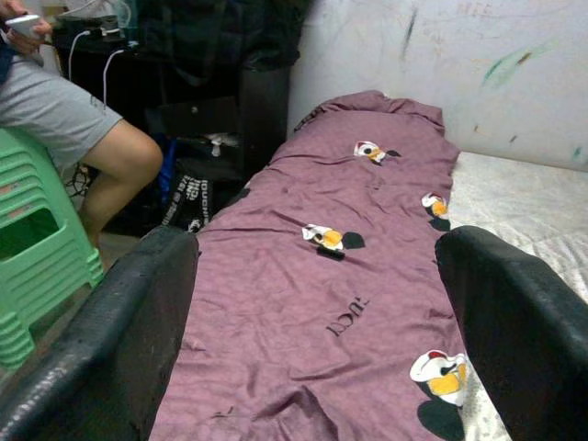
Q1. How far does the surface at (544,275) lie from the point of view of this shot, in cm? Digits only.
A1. 7.0

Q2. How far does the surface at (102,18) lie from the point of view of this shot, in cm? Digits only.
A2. 123.1

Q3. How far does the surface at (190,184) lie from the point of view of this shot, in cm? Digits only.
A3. 114.7

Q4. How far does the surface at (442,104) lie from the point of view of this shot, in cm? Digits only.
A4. 120.3

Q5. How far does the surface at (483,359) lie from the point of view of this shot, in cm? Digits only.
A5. 8.1

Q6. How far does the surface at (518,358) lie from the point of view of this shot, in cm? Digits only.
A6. 6.9

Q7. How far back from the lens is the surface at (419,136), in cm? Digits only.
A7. 109.8

